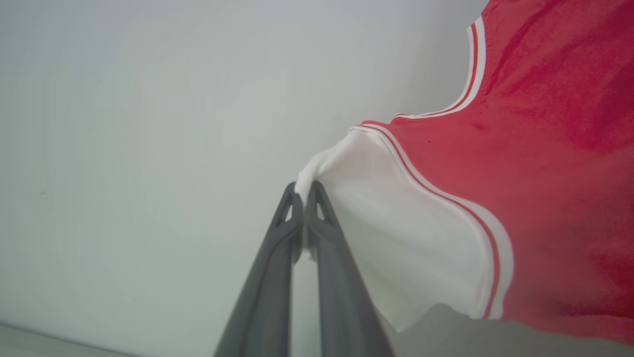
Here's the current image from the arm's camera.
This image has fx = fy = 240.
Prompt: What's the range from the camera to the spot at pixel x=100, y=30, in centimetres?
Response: 31.0

